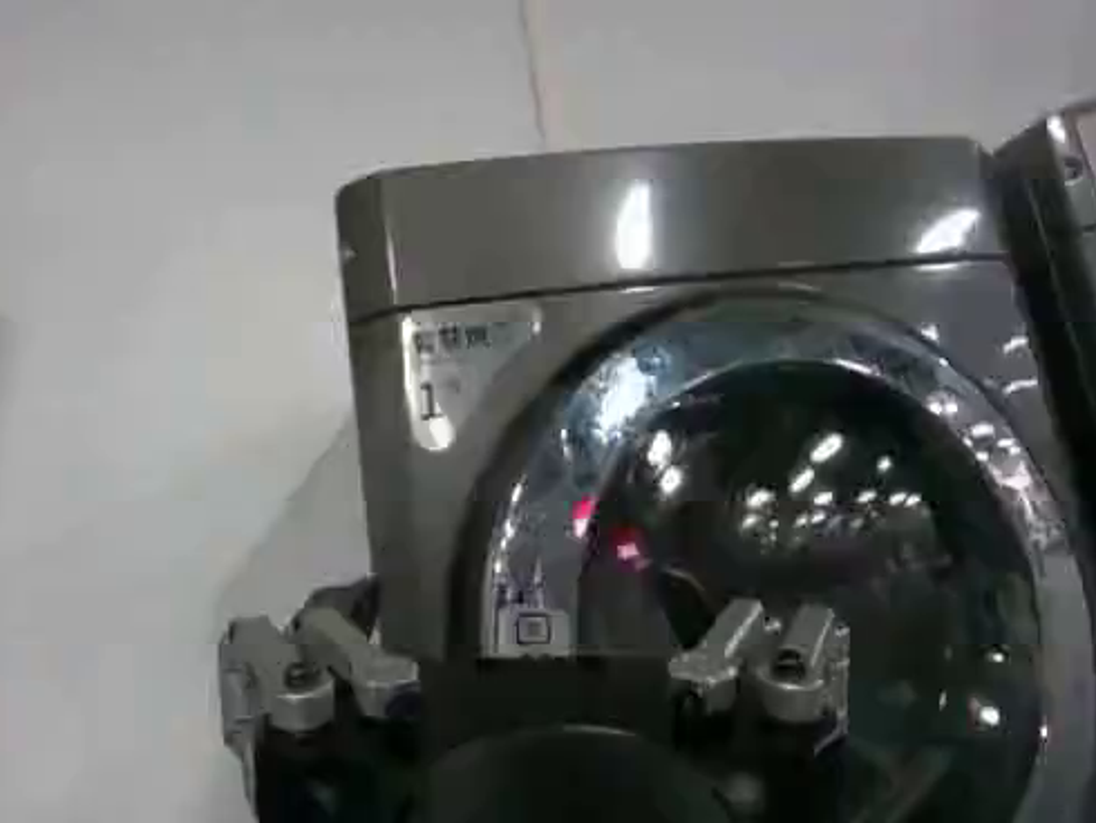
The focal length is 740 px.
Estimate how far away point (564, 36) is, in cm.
169.4
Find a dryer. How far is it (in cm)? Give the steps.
Pixel: (698, 392)
Opposite edges: (370, 527), (1061, 469)
Span in the image = √((1061 - 370)² + (527 - 469)²) = 693 px
True span ≈ 65.6 cm
Depth = focal length × true span / span in the image = 740 × 65.6 / 693 = 70.0 cm
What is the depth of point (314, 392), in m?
1.418
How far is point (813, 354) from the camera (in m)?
0.663
